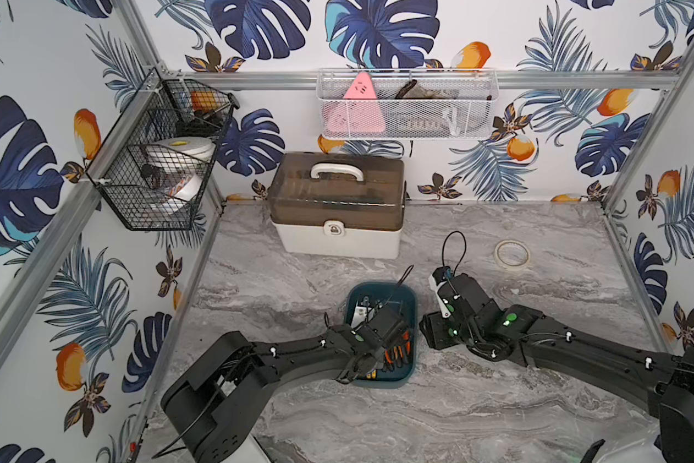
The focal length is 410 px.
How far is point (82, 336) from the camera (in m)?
0.729
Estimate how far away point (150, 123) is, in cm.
95.0
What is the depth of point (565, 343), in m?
0.547
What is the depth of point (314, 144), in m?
1.108
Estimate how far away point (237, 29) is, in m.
0.873
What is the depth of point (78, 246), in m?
0.726
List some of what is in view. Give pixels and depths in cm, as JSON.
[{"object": "white bowl in basket", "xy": [182, 163], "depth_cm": 81.9}, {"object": "masking tape roll", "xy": [522, 264], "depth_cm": 108.9}, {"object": "black wire basket", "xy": [153, 168], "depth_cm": 82.0}, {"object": "pink triangle card", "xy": [358, 112], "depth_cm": 88.5}, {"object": "white brown toolbox", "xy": [349, 203], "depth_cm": 93.9}]
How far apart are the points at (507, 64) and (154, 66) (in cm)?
78.7
